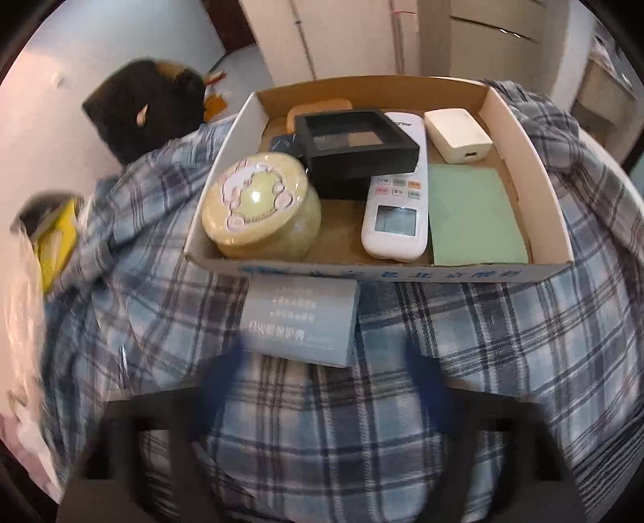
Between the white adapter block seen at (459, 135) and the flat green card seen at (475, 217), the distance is 2.8 in.
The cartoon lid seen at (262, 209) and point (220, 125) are 8.5 in apart.
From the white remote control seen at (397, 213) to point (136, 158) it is 59.2 in.
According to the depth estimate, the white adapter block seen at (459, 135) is 6.0 in from the camera.
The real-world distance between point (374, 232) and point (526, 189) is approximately 5.1 in.
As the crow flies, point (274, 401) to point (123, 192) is 11.4 in.
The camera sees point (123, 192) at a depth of 8.7 in.
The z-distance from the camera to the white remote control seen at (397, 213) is 5.7 in.
